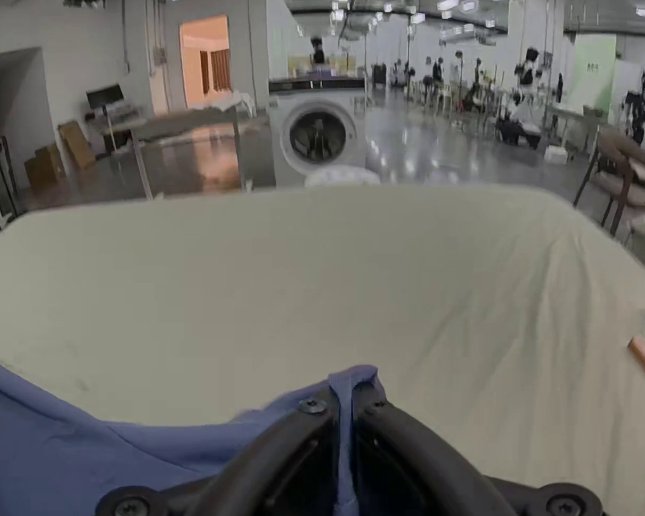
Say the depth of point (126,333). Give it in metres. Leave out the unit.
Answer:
0.375
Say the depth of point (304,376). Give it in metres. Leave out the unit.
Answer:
0.319
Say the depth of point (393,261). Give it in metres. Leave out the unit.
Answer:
0.484
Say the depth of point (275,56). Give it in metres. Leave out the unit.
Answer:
5.819
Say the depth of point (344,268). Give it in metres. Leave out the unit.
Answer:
0.475
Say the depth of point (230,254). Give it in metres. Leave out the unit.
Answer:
0.532
